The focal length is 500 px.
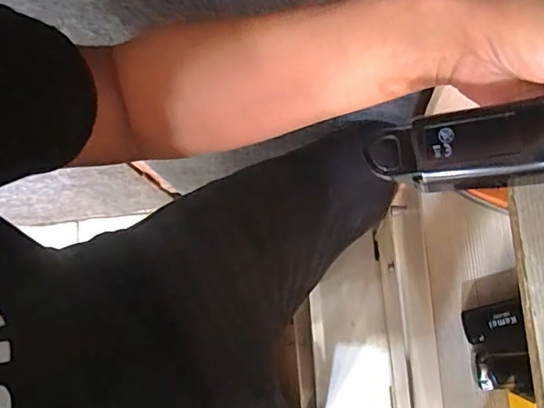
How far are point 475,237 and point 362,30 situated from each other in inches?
12.11

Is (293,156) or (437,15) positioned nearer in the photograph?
(437,15)

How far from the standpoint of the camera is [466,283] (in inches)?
19.04

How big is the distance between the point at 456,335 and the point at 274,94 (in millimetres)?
317

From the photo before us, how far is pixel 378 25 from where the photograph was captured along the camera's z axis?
25.7 cm

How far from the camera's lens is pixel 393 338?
3.400 ft

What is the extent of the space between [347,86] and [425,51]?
0.167 feet

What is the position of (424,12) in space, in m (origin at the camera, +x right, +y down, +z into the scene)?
(0.075, -0.093, 0.235)

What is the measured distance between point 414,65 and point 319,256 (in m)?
0.367

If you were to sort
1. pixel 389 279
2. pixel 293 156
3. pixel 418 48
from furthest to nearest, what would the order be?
pixel 389 279 → pixel 293 156 → pixel 418 48

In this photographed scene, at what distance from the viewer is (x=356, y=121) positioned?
69.6cm

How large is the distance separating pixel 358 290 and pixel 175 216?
0.618 meters

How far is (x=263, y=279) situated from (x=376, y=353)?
2.008 feet

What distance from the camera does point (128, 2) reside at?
17.64 inches

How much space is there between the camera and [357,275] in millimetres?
1091

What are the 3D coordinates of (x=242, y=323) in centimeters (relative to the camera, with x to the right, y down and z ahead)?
(-2.7, 12.4, 51.6)

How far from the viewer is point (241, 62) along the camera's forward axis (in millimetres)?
308

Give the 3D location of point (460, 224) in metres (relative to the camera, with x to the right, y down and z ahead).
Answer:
(0.200, 0.022, 0.497)

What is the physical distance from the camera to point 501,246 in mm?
484

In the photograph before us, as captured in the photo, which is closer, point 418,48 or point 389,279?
point 418,48

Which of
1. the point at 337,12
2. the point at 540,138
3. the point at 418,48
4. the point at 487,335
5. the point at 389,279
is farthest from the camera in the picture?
the point at 389,279

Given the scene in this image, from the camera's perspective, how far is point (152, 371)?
0.429 m

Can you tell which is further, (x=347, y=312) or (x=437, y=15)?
(x=347, y=312)
